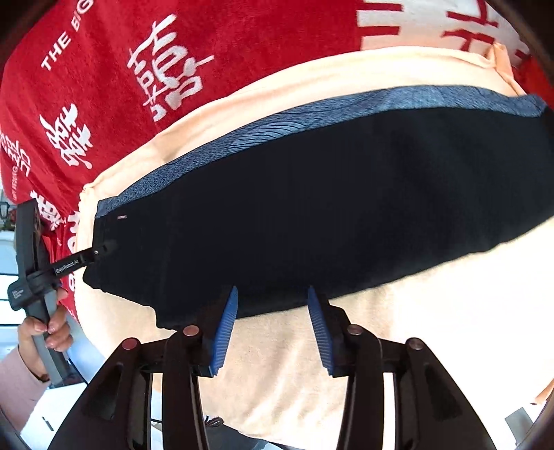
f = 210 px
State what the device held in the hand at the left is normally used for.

Gripping and picking up objects

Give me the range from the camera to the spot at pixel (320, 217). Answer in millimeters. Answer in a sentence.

The camera is 155 mm from the spot at pixel (320, 217).

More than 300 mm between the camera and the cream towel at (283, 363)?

no

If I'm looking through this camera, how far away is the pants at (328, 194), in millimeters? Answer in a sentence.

It's roughly 154 mm from the lens.

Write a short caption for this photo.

Black garment laid out under a robot gripper

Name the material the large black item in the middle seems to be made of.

Fabric

